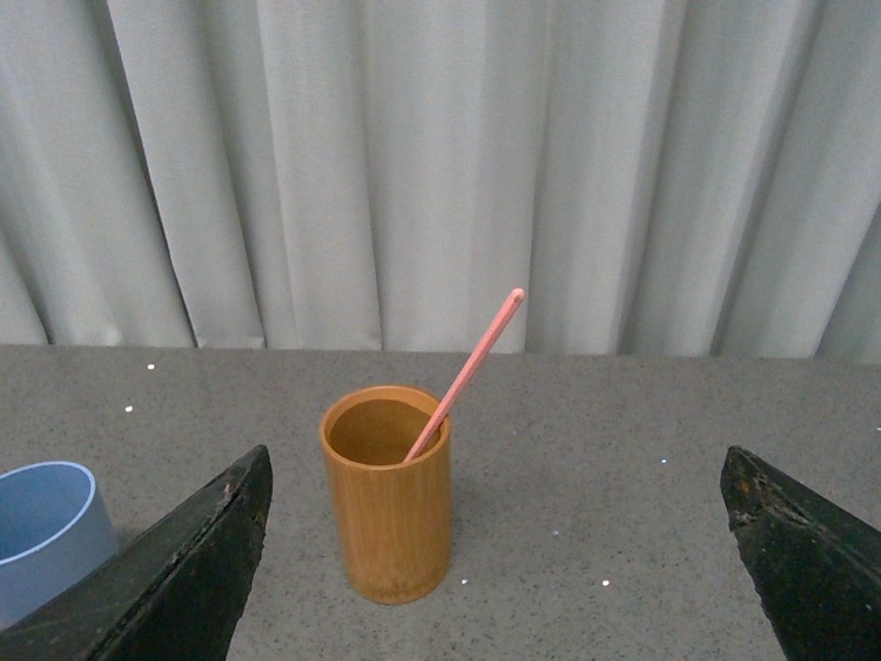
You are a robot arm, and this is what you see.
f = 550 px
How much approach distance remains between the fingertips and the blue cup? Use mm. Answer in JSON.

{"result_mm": 173}

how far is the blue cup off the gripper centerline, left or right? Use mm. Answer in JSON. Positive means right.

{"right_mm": -271}

